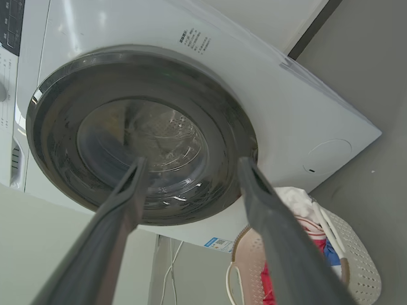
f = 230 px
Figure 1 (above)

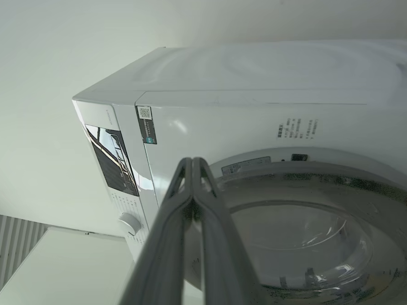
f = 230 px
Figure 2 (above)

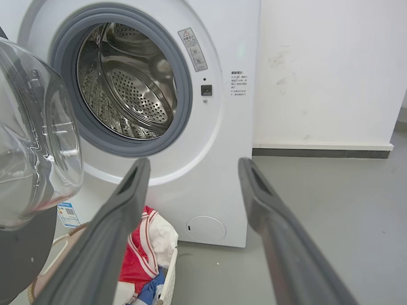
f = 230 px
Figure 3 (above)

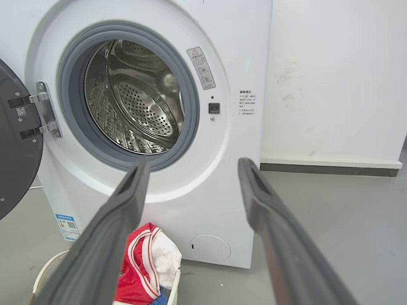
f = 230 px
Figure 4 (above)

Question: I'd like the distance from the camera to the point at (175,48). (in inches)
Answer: 16.6 inches.

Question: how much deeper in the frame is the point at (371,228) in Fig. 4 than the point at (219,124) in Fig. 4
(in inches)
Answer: 12.1 inches.

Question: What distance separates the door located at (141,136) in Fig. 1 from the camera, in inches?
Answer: 21.0 inches.

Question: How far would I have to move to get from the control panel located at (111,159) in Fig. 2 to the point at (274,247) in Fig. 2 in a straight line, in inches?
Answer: 16.2 inches.

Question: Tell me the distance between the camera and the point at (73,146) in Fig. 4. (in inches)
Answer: 22.4 inches.

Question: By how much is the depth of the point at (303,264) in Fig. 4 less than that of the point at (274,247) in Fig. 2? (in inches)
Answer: 18.3 inches.

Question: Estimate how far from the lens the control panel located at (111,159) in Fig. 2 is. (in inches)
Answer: 15.9 inches.

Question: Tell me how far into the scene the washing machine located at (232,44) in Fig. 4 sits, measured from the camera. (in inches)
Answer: 15.2 inches.

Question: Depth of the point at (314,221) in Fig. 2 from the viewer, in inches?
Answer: 18.1 inches.

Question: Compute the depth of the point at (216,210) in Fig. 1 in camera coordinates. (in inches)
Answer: 23.5 inches.

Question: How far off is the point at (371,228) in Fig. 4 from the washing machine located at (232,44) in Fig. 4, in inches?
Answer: 31.1 inches.

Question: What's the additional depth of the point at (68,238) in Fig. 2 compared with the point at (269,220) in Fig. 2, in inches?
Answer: 46.0 inches.

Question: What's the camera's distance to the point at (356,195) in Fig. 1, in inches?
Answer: 21.8 inches.

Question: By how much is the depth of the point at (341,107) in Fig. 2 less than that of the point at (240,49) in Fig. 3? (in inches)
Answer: 4.9 inches.

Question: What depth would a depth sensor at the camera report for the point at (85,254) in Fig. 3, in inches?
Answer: 2.5 inches.

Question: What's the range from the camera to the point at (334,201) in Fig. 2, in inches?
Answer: 11.9 inches.

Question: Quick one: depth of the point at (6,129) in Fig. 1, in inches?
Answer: 18.2 inches.

